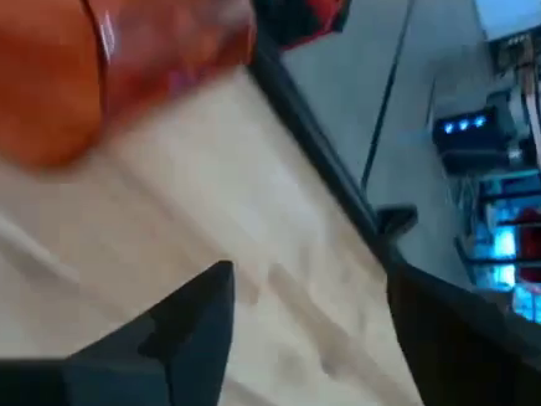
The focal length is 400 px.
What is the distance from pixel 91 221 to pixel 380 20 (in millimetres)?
2888

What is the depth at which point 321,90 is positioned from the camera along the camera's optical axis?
6.776ft

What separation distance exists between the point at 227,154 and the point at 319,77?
1888 mm

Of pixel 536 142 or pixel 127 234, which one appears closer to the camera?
pixel 127 234

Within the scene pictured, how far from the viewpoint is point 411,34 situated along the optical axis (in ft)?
10.167

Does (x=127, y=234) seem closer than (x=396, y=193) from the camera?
Yes

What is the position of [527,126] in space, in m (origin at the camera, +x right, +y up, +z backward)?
(2.197, 0.657, -3.362)

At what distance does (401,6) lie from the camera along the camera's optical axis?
3.002 m

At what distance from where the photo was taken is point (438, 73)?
11.655ft

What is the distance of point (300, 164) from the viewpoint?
0.355m

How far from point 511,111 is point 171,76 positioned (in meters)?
3.888

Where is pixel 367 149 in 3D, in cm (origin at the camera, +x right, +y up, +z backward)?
(58.8, 32.2, -242.4)

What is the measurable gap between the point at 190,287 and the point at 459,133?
3.696m

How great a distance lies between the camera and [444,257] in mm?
3366

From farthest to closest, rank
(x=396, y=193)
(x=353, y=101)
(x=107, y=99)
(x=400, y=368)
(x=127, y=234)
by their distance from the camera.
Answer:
(x=396, y=193) > (x=353, y=101) > (x=400, y=368) > (x=127, y=234) > (x=107, y=99)

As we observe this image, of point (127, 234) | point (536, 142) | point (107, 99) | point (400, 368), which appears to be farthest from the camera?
point (536, 142)

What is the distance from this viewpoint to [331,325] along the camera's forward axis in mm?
375

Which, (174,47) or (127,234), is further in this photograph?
(127,234)

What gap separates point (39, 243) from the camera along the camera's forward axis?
0.598ft

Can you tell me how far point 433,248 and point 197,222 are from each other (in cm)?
326.0

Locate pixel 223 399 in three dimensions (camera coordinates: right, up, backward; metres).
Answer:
(-0.031, -0.129, -0.261)

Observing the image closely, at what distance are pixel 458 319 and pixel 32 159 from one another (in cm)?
18.4

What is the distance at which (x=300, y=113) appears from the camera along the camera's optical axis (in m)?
0.334
